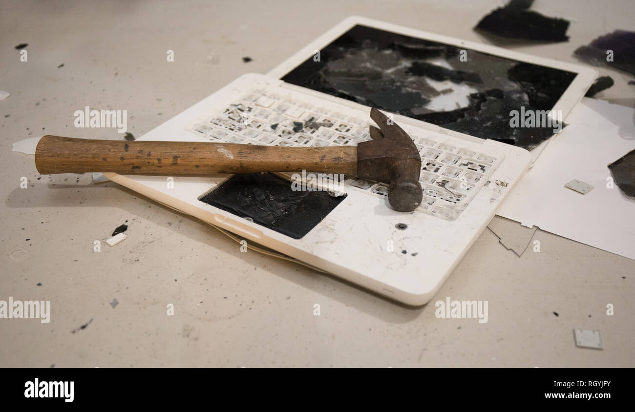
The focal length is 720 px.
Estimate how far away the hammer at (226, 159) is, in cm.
65.4
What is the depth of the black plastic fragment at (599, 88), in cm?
85.1
